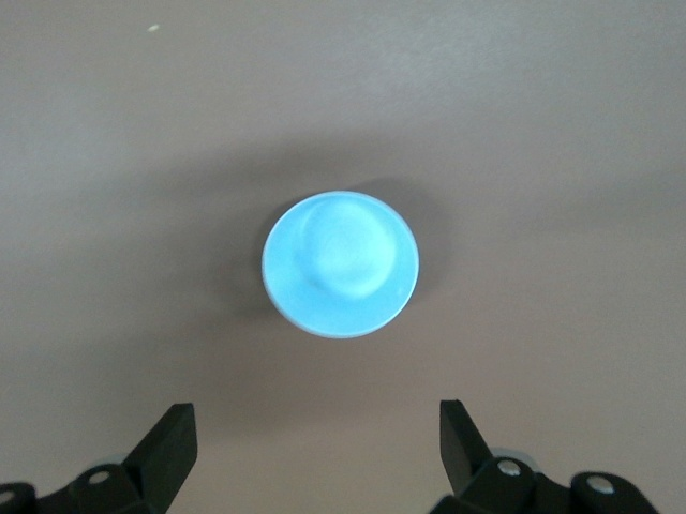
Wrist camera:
1. How far into the scene is the blue bowl near (339, 256), counting from the camera? [m] Roughly is fine. Format: JSON
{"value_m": 0.36}
2. Shift needed to aim at the blue bowl near (339, 256), excluding any forward motion? [m] Roughly is fine. Format: JSON Use signs: + is right and up.
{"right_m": 0.01, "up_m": 0.04}
